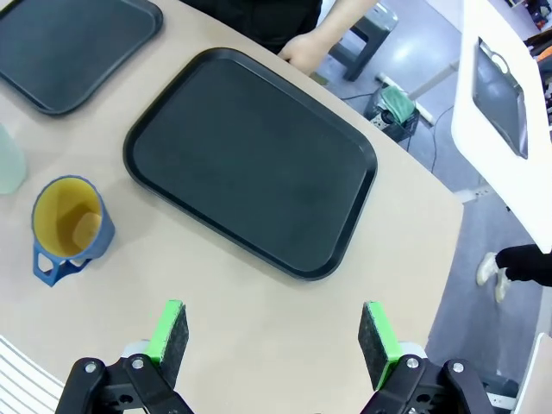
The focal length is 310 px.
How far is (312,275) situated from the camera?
16.80 inches

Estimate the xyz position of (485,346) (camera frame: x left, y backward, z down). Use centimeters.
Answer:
(-142.4, -166.7, 90.1)

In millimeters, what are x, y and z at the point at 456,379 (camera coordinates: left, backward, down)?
(-56, -76, 51)

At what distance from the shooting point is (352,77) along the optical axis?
1.658m

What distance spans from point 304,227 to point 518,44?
1.338 metres

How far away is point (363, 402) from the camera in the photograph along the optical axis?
425 millimetres

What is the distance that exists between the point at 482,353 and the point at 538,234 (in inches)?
56.08

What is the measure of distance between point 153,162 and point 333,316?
33.2 cm

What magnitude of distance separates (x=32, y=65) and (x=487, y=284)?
2417 mm

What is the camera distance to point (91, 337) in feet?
1.055

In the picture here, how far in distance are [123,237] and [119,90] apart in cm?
21.7

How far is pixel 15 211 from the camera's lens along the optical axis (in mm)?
313

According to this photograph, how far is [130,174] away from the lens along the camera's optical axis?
0.364m

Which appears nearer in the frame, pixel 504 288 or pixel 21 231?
pixel 21 231

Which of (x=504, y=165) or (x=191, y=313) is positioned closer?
(x=191, y=313)

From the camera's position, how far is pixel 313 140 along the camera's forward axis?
480 millimetres

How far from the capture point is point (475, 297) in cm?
169.2

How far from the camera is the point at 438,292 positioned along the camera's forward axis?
0.516 metres

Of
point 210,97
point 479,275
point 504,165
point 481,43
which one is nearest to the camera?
point 210,97

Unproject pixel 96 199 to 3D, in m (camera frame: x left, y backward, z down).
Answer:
(0.183, -0.280, -0.015)

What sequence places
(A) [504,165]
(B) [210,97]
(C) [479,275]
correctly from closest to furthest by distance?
(B) [210,97] → (A) [504,165] → (C) [479,275]

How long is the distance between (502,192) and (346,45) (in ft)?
4.775

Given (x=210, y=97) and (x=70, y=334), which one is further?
(x=210, y=97)
